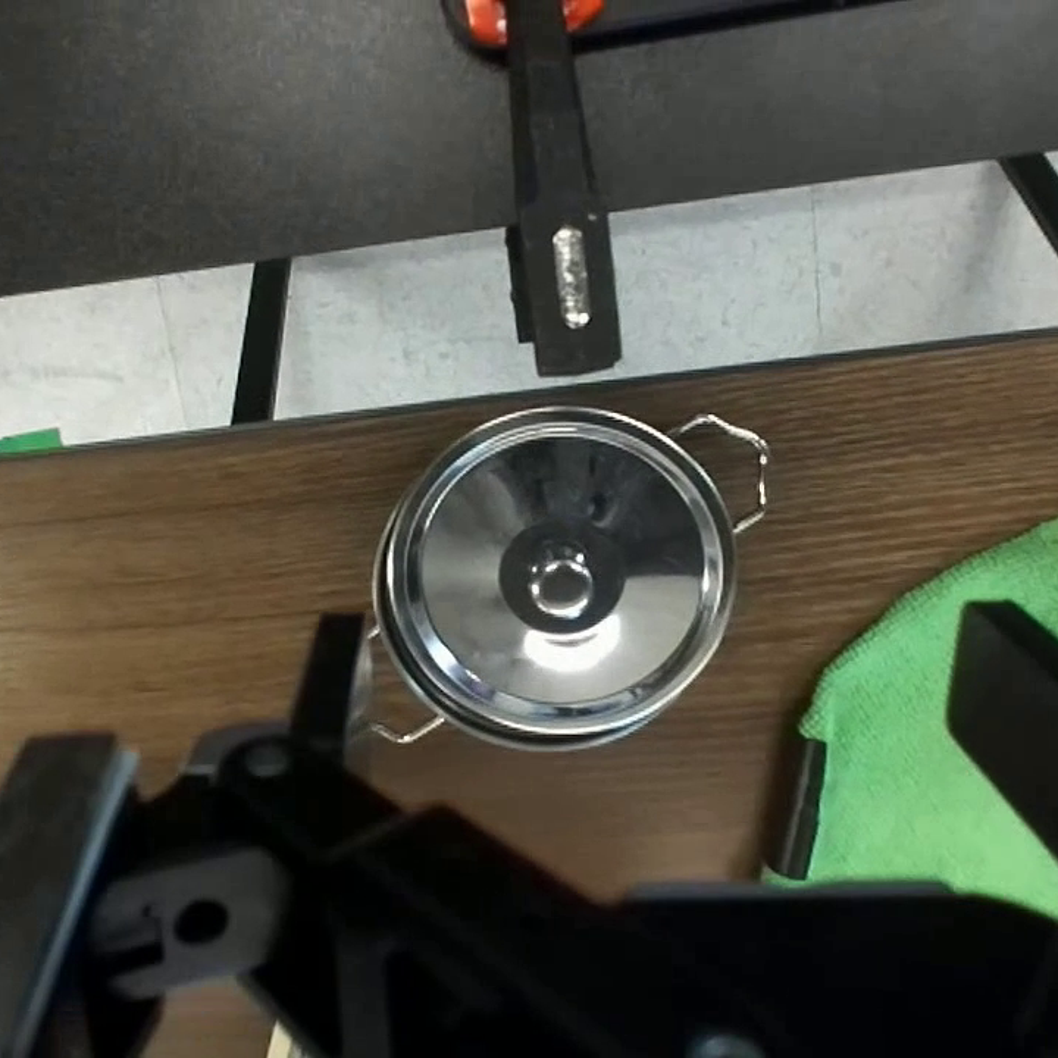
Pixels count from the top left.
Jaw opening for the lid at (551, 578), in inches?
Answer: 3.6 in
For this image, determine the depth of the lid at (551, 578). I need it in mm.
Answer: 282 mm
